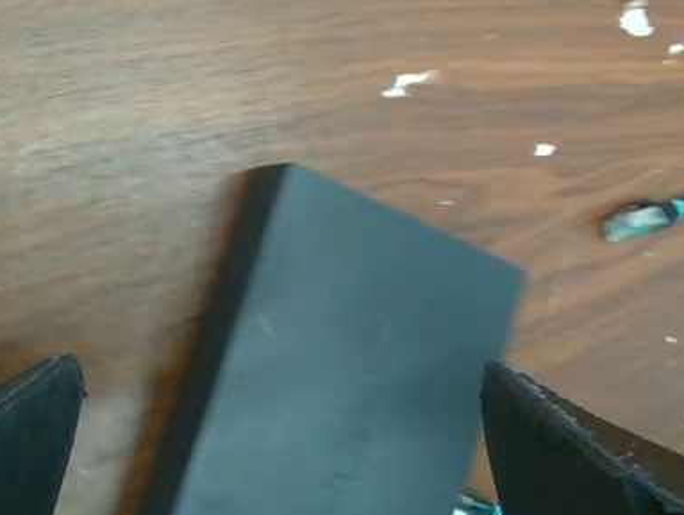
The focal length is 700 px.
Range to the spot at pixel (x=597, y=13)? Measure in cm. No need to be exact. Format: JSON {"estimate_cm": 29}
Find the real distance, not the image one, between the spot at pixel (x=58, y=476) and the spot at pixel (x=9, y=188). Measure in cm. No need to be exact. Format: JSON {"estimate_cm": 8}
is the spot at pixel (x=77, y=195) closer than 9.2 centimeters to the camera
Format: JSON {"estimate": false}
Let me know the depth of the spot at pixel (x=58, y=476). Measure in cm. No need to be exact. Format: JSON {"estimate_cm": 13}
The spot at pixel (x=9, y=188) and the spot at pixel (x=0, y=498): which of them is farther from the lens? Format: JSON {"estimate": "spot at pixel (x=9, y=188)"}
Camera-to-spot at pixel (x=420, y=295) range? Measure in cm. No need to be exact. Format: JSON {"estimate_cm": 22}
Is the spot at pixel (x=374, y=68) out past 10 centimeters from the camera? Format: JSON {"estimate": true}
